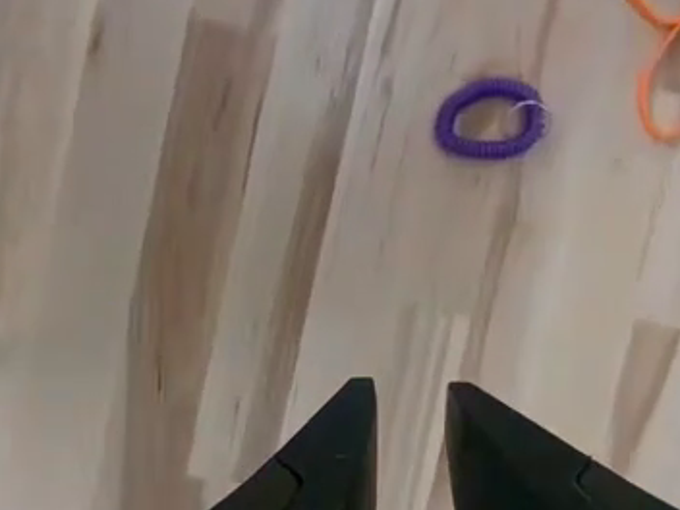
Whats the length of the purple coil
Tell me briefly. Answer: Best guess, 2.3 in.
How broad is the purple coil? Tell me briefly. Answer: About 1.6 in.
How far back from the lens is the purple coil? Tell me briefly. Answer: 12.9 in or so.
